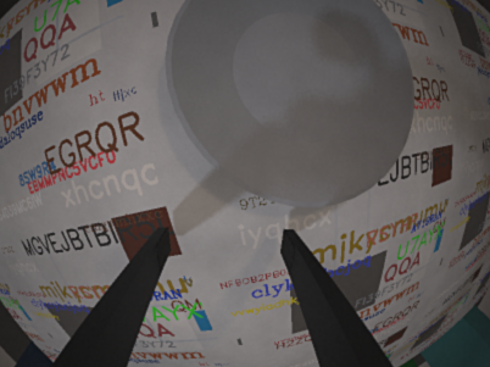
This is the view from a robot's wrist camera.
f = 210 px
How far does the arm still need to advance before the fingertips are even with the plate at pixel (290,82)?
10 mm
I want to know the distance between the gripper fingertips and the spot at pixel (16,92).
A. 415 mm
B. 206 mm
B
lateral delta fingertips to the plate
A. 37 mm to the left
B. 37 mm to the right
B
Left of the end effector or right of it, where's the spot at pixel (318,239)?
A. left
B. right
B
